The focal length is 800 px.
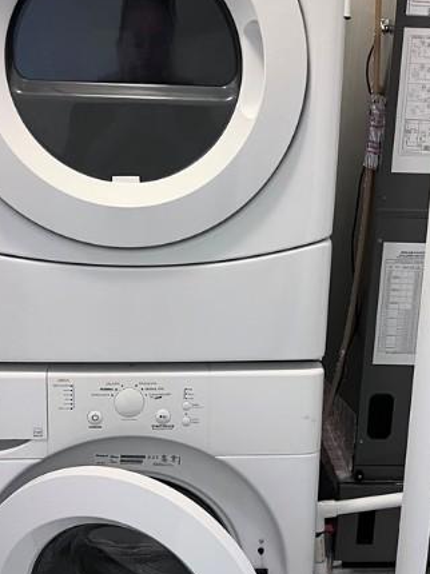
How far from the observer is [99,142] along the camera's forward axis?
108 cm

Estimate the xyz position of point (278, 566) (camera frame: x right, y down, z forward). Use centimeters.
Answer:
(10, 44, 123)

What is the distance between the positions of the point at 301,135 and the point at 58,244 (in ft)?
1.19

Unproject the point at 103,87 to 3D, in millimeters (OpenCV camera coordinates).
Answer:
(-148, -266, 1078)

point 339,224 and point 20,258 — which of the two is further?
point 339,224

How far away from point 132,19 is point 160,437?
0.58m

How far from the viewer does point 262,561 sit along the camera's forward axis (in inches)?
48.5

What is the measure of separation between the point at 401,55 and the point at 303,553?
80cm

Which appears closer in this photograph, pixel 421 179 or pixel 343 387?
pixel 421 179

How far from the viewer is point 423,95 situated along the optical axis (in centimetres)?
128

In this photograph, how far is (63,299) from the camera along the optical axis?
1.13 meters

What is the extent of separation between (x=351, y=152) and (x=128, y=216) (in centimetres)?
69

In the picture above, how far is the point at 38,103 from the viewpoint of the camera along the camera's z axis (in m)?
1.07

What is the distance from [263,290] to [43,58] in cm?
43

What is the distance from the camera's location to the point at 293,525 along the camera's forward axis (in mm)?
1207

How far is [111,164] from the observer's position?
1090mm

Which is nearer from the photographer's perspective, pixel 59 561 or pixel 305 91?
pixel 305 91

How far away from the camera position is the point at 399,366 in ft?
4.52

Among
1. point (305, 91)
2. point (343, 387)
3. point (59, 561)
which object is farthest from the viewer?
point (343, 387)

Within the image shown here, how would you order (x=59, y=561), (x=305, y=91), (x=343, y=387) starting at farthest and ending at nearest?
(x=343, y=387) > (x=59, y=561) > (x=305, y=91)

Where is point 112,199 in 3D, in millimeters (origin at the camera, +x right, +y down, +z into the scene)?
(-136, -117, 1077)

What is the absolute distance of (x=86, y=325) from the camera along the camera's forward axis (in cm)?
114

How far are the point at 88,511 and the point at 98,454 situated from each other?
17cm
